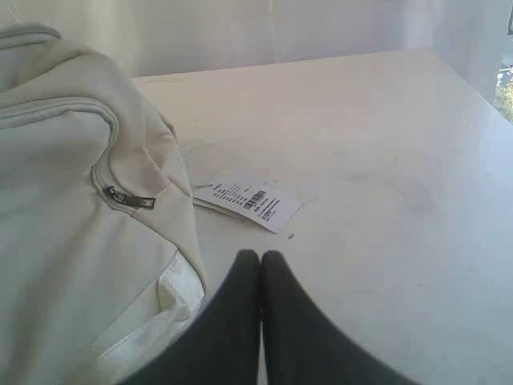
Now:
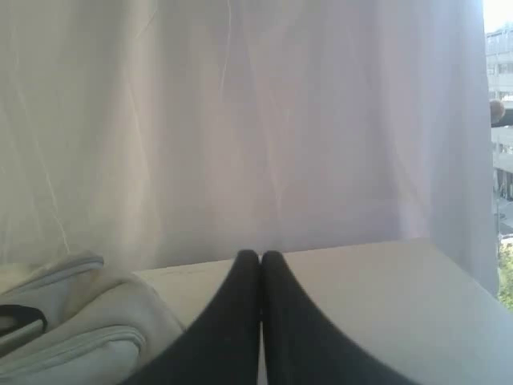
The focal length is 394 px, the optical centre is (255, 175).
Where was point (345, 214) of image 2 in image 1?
[345, 20]
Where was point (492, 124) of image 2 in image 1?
out of view
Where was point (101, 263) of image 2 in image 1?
[56, 37]
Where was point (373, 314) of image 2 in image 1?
[365, 120]
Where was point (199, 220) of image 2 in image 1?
[181, 25]
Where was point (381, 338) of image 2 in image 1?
[370, 140]
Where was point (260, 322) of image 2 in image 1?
on the gripper
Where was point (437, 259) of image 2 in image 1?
[438, 69]
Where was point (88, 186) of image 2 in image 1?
out of view
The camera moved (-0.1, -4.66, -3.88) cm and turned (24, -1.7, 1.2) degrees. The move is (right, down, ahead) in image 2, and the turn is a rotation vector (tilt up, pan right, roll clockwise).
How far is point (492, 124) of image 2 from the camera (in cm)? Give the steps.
In image 1: out of view, so can't triangulate
Depth ~ 73.4 cm
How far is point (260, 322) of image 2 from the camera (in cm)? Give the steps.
In image 1: it moves with the camera, so can't triangulate
Depth ~ 9.7 cm
